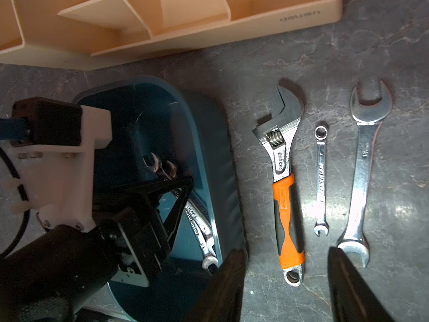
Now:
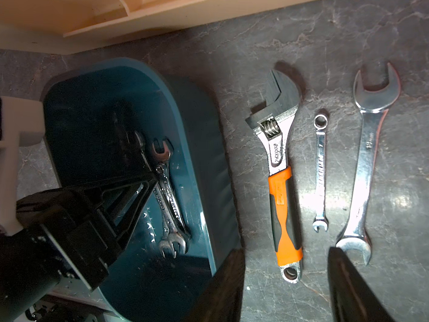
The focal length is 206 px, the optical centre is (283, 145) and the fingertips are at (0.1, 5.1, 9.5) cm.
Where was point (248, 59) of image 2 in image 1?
[255, 76]
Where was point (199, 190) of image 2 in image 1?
[210, 194]
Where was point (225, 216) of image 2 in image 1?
[232, 220]
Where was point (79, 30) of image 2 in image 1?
[106, 50]
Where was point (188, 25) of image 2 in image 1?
[202, 46]
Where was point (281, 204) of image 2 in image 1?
[285, 209]
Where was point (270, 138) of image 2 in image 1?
[275, 148]
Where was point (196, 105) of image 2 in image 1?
[208, 117]
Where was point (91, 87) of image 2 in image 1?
[113, 100]
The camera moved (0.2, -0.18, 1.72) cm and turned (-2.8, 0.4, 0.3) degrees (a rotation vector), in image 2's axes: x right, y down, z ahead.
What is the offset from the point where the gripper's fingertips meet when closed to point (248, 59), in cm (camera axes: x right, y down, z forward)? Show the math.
Match in image 1: (255, 76)
Lens distortion: small
Corrected for the turn = (255, 76) rotated by (2.8, -0.4, -0.3) degrees = (253, 65)
Disparity in y = 65 - 59 = 6 px, too small to triangulate
Depth ≈ 19.2 cm
Right of the camera ≈ -3.3 cm
Down from the camera ≈ -7.4 cm
Offset = (right, down, depth) - fingertips = (-3.3, -7.4, 19.2) - (0.1, 5.1, 9.5) = (-3.4, -12.5, 9.7) cm
Between the fingers? no
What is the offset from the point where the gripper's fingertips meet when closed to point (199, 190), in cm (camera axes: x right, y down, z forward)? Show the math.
Match in image 1: (210, 194)
Lens distortion: small
Corrected for the turn = (210, 194) rotated by (2.8, -0.4, -0.3) degrees = (209, 184)
Disparity in x = 209 - 199 = 10 px
Pixels from centre = 209 - 283 = -74 px
Depth = (focal length × move right - pixels from centre × move ahead) / disparity = (206 × 0.2 - (-74) × 1.72) / 10 = (41.2 - (-127.28)) / 10 = 168.48 / 10 = 16.8 cm
Right of the camera ≈ -6.9 cm
Down from the camera ≈ 3.4 cm
Offset = (right, down, depth) - fingertips = (-6.9, 3.4, 16.8) - (0.1, 5.1, 9.5) = (-7.0, -1.7, 7.3) cm
Between the fingers? no
